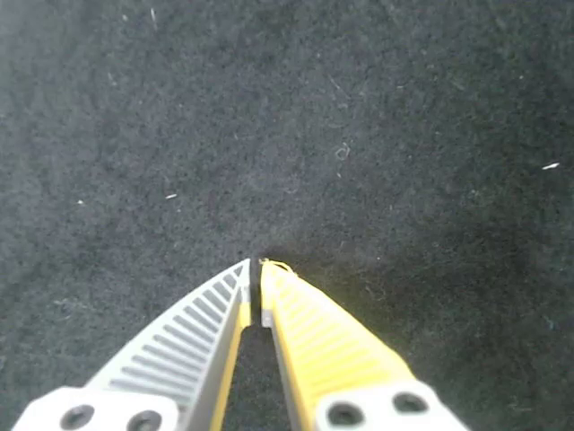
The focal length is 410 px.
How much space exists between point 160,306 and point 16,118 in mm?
71

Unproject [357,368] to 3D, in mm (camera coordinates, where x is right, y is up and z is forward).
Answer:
(17, -33, 86)

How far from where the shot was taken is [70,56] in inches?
4.72

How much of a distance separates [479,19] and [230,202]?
9.3 centimetres

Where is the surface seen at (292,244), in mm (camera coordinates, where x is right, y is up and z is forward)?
(5, -11, 130)

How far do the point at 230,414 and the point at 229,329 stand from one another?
51 mm

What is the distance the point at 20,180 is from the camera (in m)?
0.124

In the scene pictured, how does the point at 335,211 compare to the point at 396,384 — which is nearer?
the point at 396,384

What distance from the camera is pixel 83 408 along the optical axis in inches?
2.80

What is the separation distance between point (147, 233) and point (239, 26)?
0.068 meters

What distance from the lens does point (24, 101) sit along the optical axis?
0.121 metres

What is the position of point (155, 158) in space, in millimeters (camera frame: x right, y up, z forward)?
(-37, 16, 125)

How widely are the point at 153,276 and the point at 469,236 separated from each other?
101mm

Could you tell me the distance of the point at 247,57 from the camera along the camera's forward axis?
121mm

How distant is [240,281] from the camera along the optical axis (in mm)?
115

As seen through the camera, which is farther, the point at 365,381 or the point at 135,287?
the point at 135,287

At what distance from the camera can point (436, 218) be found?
5.12 inches

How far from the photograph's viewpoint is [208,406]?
84 mm

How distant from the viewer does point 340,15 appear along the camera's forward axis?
0.121 metres

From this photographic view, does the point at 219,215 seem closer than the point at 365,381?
No

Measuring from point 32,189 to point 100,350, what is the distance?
5.5 centimetres
